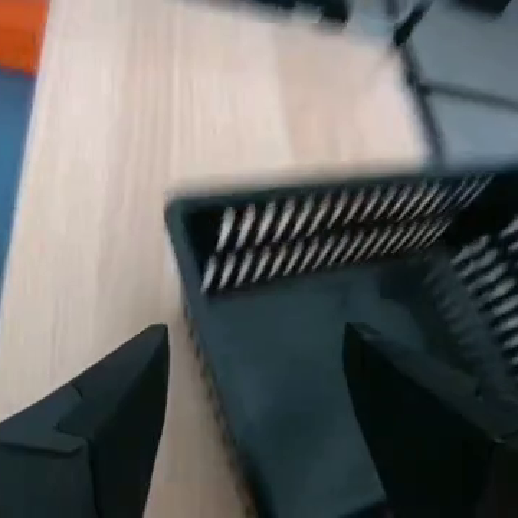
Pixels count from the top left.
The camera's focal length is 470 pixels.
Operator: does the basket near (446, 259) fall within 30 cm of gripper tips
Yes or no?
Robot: yes
